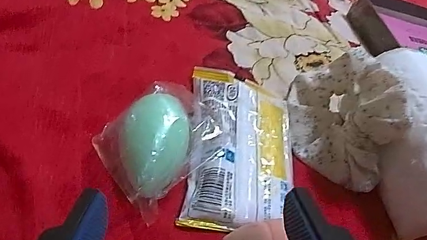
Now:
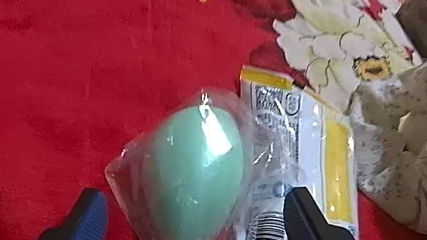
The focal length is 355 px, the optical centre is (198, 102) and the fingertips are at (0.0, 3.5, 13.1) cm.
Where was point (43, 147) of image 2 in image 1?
[49, 130]
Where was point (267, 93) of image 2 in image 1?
[212, 85]
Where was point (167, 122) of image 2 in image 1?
[132, 107]
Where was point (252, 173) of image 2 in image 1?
[199, 142]
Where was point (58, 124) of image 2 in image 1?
[59, 114]
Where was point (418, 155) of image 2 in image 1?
[342, 125]
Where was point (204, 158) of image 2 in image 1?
[157, 128]
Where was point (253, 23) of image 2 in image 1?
[208, 35]
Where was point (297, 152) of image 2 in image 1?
[235, 127]
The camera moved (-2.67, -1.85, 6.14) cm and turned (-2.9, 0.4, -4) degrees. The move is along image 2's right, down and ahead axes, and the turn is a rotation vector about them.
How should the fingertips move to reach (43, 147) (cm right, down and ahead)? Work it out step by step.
Same point in image 1: (49, 130)
Lens distortion: significant, but it mostly cancels in the depth
With the camera's turn undone = (49, 130) rotated by (2.9, -0.4, 4) degrees = (45, 102)
Disparity in y = 102 - 147 = -45 px
Pixels from centre = 102 - 102 = 0 px
Depth = (focal length · move down - pixels from centre · move ahead) / disparity = (355 · (-1.85) - 0 · 6.14) / (-45) = (-656.75 - 0) / (-45) = -656.75 / (-45) = 14.6 cm
Right of the camera ≈ -6.9 cm
Down from the camera ≈ 2.0 cm
From the fingertips = (right, down, depth) - fingertips = (-6.9, 2.0, 14.6) - (0.0, 3.5, 13.1) = (-6.9, -1.5, 1.5) cm
Between the fingers? no
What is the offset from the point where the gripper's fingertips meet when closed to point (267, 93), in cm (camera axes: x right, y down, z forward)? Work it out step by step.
Same point in image 1: (212, 85)
Lens distortion: small
With the camera's turn undone = (212, 85) rotated by (2.9, -0.4, 4) degrees = (211, 68)
Disparity in x = 211 - 267 = -56 px
Pixels from centre = 211 - 198 = 13 px
Depth = (focal length · move right - pixels from centre · move ahead) / disparity = (355 · (-2.67) - 13 · 6.14) / (-56) = (-947.85 - 79.82) / (-56) = -1027.67 / (-56) = 18.4 cm
Right of the camera = (x - centre x) · depth / focal length = (267 - 198) · 18.4 / 355 = 3.6 cm
Down from the camera = (y - centre y) · depth / focal length = (93 - 102) · 18.4 / 355 = -0.5 cm
From the fingertips = (right, down, depth) - fingertips = (3.6, -0.5, 18.4) - (0.0, 3.5, 13.1) = (3.6, -4.0, 5.3) cm
Between the fingers? no
